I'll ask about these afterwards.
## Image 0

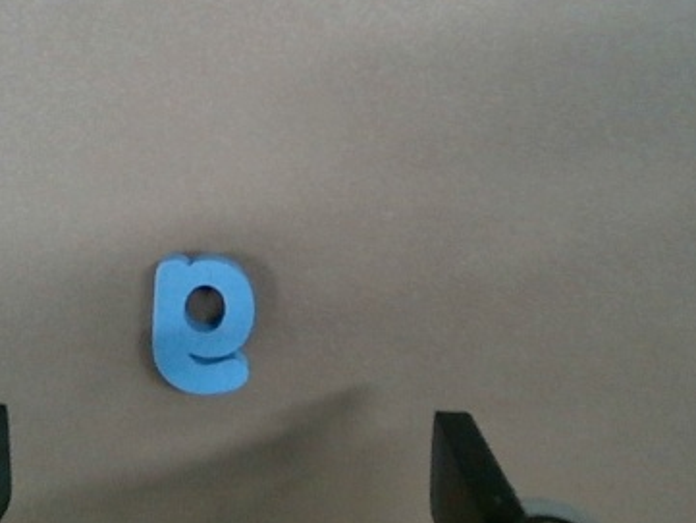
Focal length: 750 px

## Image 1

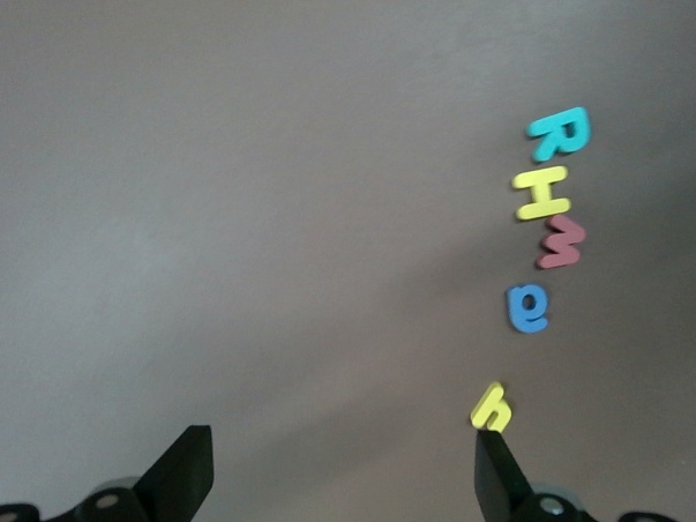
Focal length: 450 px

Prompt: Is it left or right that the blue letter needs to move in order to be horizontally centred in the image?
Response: left

